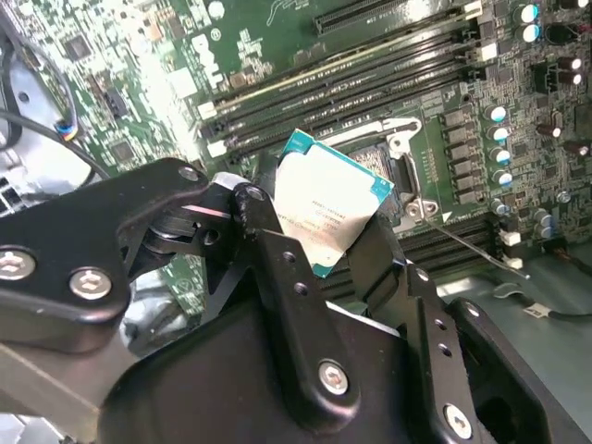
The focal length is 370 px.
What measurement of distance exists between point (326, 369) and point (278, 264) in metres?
0.027

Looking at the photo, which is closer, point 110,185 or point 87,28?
point 110,185

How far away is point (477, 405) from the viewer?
0.096 m

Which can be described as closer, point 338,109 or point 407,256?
point 338,109

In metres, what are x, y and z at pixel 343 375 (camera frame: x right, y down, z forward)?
(0.009, 0.027, 0.064)

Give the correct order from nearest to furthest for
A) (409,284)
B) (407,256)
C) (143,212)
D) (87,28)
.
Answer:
(143,212), (409,284), (87,28), (407,256)

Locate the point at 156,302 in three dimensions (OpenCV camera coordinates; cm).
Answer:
(-11.2, 6.6, 29.6)

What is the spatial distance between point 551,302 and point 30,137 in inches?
13.58

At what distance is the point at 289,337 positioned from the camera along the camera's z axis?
6.6cm

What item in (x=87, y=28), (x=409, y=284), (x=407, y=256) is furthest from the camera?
(x=407, y=256)

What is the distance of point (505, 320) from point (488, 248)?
0.048m

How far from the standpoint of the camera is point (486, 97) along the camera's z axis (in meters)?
0.209

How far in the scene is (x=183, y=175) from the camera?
10.2 centimetres

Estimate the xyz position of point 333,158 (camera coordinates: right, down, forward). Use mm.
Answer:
(15, -23, 138)

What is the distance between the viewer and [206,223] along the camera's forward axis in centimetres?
10.5

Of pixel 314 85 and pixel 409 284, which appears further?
pixel 314 85

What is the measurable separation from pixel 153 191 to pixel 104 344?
40mm

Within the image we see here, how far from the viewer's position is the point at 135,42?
0.197 m

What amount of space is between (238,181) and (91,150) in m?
0.147

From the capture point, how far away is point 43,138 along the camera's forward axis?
233mm

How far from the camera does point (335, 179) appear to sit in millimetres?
140

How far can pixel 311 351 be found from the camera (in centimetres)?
6.4
